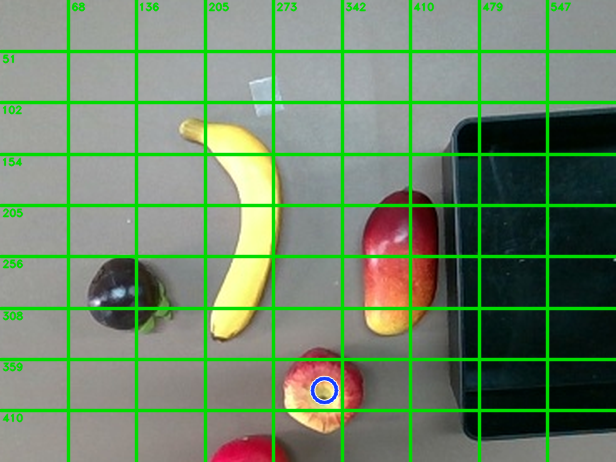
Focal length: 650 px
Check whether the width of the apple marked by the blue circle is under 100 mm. yes
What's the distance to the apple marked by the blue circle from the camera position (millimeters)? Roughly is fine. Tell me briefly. Looks like 542 mm.
